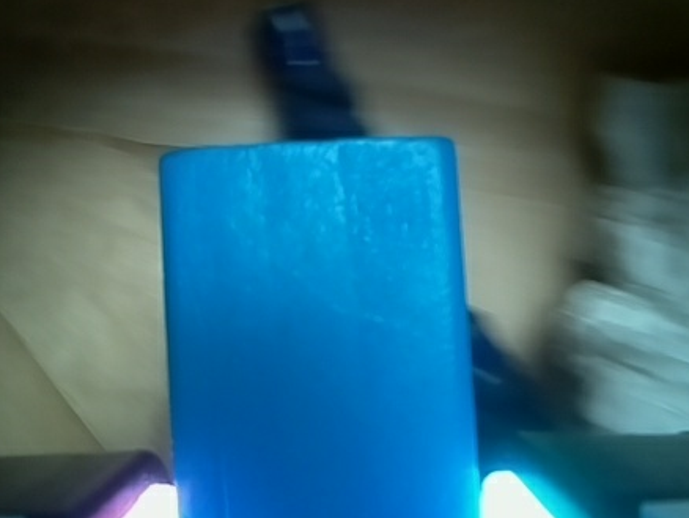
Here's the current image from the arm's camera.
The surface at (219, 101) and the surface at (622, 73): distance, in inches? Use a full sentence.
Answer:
From the surface at (219, 101) to the surface at (622, 73) it is 3.7 inches.
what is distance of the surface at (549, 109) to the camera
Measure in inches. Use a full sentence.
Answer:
The surface at (549, 109) has a depth from the camera of 5.1 inches.
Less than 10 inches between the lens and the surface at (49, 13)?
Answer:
Yes
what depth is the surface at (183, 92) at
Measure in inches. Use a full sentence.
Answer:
The camera sees the surface at (183, 92) at a depth of 4.7 inches.
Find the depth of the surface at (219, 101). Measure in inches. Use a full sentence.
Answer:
The surface at (219, 101) has a depth from the camera of 4.7 inches.
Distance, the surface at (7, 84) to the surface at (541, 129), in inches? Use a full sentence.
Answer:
Between the surface at (7, 84) and the surface at (541, 129), the distance is 5.0 inches.
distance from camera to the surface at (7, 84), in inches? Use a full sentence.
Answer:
From where the picture was taken, the surface at (7, 84) is about 4.4 inches away.
